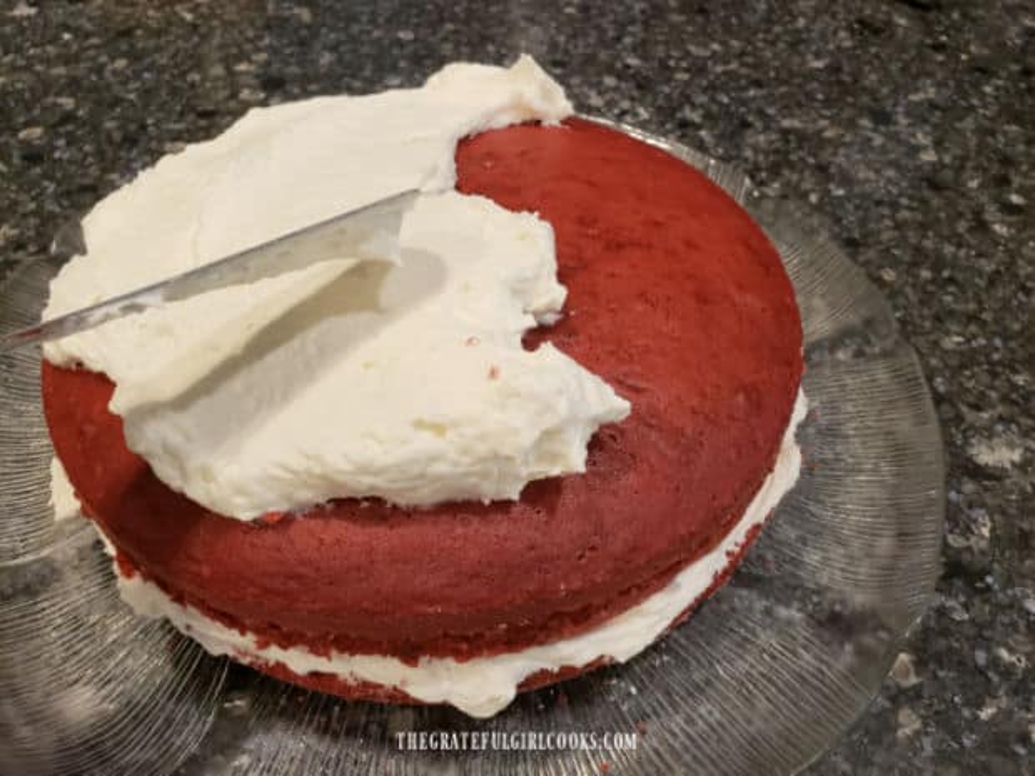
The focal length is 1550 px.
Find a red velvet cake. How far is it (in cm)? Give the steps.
Position in the image: (565, 533)
Opposite edges: (204, 613), (785, 286)
Size in pixels = √((785 - 204)² + (613 - 286)²) = 667 px
Real size ≈ 19.9 cm
Depth = focal length · real size / size in pixels = 1550 · 19.9 / 667 = 46.2 cm
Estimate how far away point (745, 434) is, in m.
0.476
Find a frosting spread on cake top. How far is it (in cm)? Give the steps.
Position in the image: (346, 317)
Opposite edges: (45, 312), (561, 307)
Size in pixels = √((561 - 45)² + (312 - 307)²) = 516 px
Real size ≈ 14.7 cm
Depth = focal length · real size / size in pixels = 1550 · 14.7 / 516 = 44.2 cm
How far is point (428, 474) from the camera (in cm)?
42.7
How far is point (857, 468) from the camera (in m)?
0.559
